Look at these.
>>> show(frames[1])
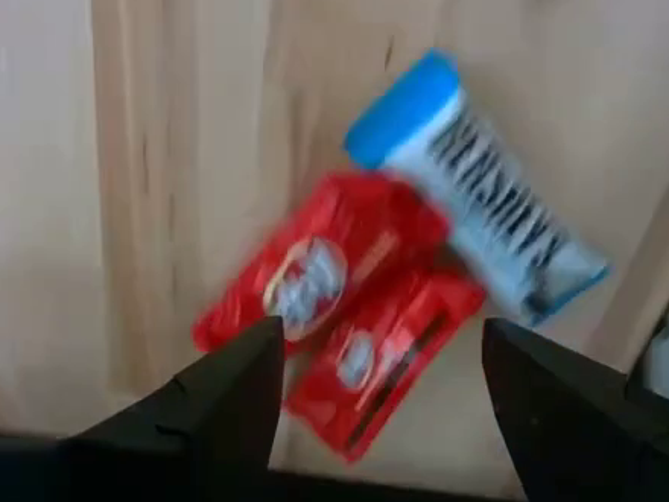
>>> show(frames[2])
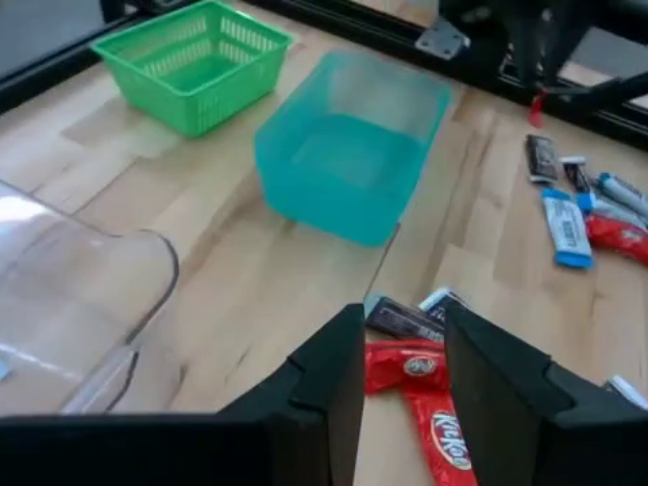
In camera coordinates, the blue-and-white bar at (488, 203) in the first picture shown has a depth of 135 millimeters.
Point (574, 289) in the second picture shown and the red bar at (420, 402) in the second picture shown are 186 millimeters apart.
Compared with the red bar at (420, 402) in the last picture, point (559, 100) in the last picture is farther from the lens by 250 millimeters.
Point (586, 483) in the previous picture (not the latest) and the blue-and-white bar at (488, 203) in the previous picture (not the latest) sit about 80 millimeters from each other.
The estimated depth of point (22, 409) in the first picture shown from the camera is 194 millimeters.
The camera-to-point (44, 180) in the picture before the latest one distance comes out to 149 millimeters.
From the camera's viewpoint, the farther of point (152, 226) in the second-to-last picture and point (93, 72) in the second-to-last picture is point (152, 226) in the second-to-last picture.
